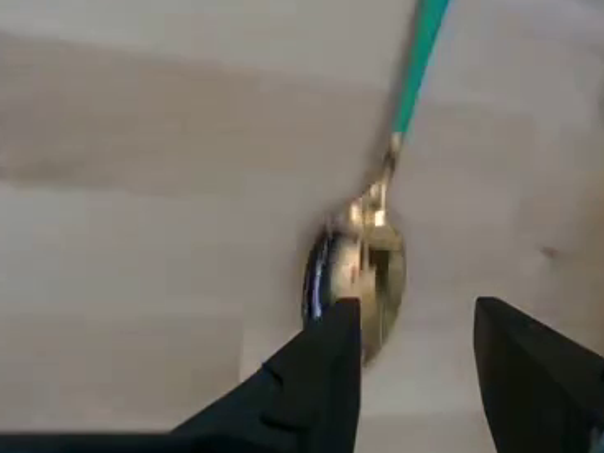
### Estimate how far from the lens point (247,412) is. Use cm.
6 cm.

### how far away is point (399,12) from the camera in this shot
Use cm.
19 cm.

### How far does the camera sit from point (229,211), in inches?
8 in.

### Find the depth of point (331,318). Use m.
0.09 m.

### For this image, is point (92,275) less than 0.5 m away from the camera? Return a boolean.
True

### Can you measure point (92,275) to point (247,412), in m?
0.16 m.

